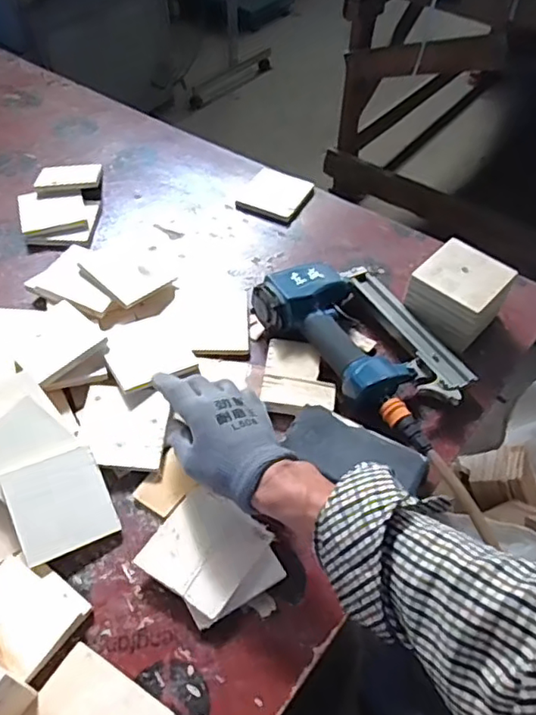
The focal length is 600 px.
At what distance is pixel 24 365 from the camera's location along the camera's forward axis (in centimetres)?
62.9

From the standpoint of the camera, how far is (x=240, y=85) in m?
2.233

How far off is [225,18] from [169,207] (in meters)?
1.471

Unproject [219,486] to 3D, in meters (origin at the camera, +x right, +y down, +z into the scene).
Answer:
(-0.041, 0.109, 0.505)

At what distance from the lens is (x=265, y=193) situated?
2.911 ft

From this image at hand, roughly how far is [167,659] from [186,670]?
19 mm

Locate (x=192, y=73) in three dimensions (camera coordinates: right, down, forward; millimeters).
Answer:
(-254, -953, 2023)

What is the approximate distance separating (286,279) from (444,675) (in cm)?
43.5

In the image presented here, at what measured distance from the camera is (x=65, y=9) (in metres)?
1.674

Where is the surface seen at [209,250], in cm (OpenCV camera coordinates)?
(-7.9, -14.4, 80.8)

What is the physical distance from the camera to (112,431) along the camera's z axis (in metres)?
0.619

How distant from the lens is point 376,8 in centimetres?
145.2

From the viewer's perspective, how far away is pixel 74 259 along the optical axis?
732mm

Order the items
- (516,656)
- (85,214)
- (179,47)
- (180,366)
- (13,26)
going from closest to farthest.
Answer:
(516,656), (180,366), (85,214), (13,26), (179,47)

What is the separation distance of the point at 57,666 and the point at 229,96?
2.091 metres

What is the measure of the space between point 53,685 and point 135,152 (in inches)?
29.64

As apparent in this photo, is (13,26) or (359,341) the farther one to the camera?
(13,26)

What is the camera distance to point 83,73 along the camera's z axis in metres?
1.788

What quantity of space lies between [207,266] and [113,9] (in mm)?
1334

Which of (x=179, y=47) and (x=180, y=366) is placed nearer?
(x=180, y=366)

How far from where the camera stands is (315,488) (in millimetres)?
475

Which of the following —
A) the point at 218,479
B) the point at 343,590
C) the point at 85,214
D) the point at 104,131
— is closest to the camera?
the point at 343,590

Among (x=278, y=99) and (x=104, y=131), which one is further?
(x=278, y=99)
